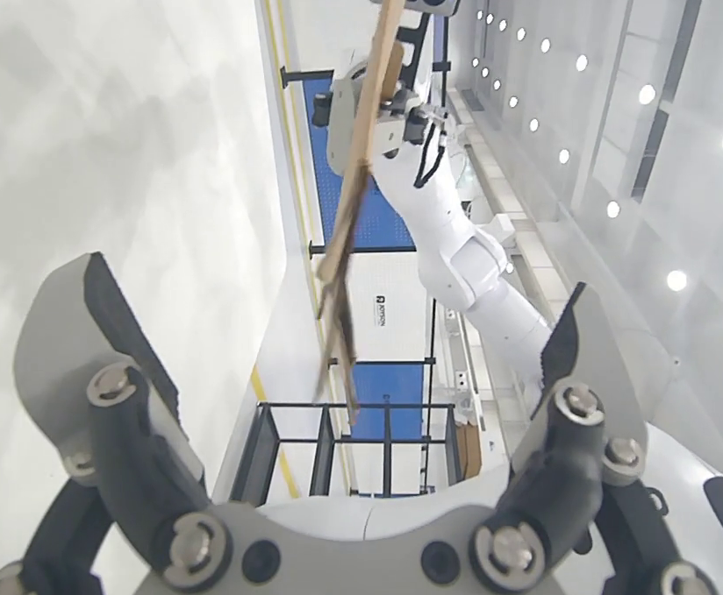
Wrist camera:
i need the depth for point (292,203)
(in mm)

approximately 3273 millimeters

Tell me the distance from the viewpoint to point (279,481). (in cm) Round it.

approximately 272 centimeters

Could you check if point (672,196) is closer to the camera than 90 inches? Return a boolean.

false

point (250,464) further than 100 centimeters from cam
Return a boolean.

true

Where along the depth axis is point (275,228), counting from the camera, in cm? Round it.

approximately 73 centimeters

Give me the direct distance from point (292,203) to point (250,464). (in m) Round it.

approximately 1.93 meters

